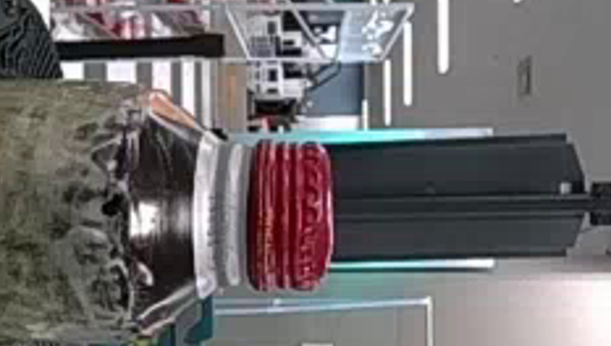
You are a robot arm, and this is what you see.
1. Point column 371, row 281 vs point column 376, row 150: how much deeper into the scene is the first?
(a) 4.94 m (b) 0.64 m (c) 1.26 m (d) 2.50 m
b
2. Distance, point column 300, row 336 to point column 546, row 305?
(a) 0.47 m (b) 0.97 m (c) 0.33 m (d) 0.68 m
b
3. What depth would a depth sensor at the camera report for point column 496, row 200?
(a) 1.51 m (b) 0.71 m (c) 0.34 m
a
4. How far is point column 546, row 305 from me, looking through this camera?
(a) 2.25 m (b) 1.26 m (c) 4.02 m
a
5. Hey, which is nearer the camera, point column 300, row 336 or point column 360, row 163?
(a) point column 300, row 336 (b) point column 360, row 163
b
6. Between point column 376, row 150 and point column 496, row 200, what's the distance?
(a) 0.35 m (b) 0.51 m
a
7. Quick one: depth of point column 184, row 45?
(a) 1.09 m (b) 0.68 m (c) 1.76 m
c
